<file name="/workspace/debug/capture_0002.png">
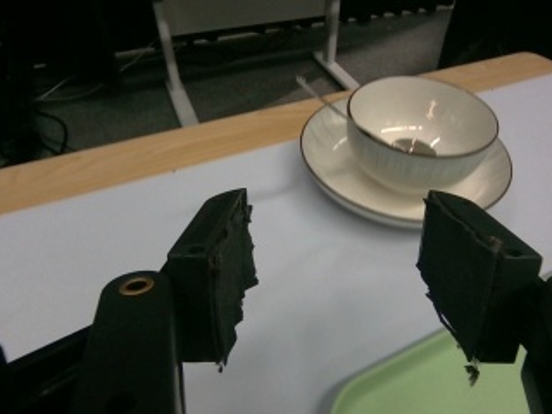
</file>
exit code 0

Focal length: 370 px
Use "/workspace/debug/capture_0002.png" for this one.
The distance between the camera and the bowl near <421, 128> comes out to 330 mm.
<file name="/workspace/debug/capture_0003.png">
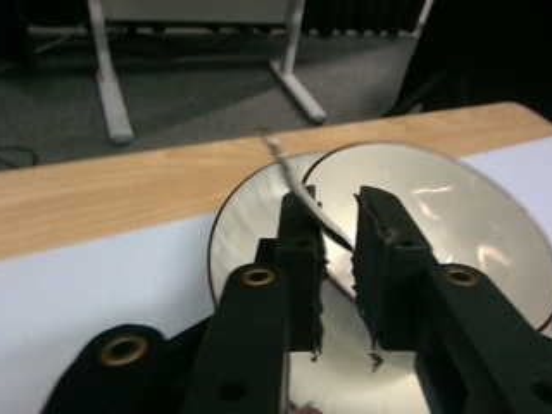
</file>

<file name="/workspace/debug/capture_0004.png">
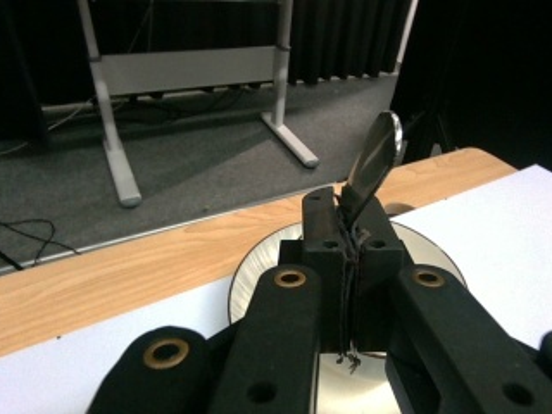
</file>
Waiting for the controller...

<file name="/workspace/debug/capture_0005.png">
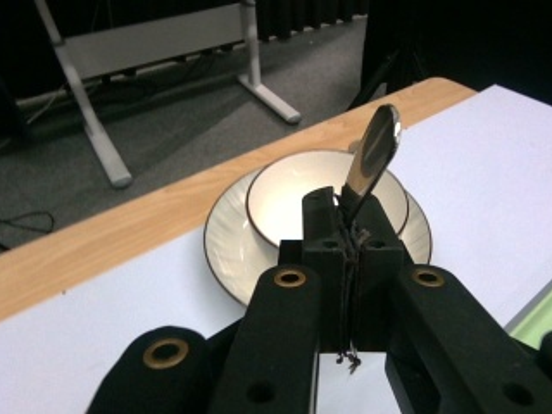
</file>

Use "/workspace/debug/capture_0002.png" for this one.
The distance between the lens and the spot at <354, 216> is 308 mm.
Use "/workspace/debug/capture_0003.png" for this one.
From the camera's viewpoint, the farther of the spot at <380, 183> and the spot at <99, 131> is the spot at <99, 131>.
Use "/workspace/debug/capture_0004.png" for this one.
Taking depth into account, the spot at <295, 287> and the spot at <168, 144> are 1711 mm apart.
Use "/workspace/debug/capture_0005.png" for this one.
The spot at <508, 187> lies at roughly 371 mm from the camera.
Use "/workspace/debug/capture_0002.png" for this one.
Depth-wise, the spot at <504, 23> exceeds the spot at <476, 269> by 1186 mm.
